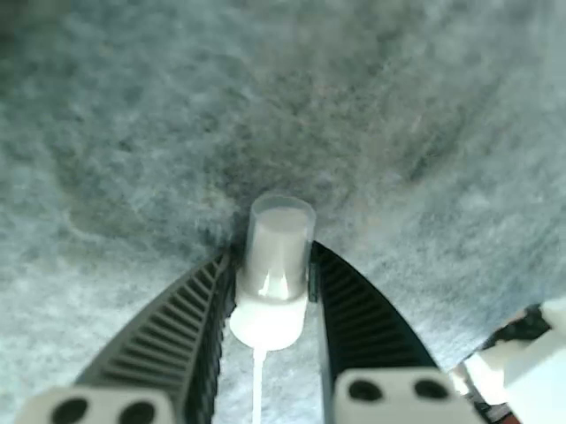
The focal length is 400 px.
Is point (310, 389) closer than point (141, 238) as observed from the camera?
No

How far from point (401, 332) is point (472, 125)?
0.219 feet

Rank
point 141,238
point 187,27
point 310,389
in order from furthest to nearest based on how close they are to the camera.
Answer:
point 310,389 > point 141,238 > point 187,27

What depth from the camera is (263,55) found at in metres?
0.088

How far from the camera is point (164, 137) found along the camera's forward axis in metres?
0.093

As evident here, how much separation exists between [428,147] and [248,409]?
14.6 centimetres

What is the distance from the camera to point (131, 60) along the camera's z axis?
0.081 m

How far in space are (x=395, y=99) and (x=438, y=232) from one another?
61 mm

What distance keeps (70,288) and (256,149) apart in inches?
2.52

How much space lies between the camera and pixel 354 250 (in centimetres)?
13.6

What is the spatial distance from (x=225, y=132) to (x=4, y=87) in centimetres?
4.4

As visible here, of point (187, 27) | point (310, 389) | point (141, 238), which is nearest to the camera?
point (187, 27)

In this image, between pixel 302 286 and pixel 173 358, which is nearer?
pixel 173 358

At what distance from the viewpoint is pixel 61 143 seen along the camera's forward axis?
0.086m

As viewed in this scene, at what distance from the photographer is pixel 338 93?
0.323 feet

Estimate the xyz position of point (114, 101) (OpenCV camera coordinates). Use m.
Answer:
(-0.035, -0.024, 0.085)

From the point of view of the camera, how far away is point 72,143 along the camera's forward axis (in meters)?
0.087

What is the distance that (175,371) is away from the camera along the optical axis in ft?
0.276

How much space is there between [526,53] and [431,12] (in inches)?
1.46

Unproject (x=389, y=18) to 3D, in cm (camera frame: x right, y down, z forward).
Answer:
(2.4, -4.5, 9.1)

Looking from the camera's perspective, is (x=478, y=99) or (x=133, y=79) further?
(x=478, y=99)

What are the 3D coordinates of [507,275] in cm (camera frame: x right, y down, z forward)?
(10.4, 2.8, 18.6)

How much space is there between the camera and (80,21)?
0.074 meters
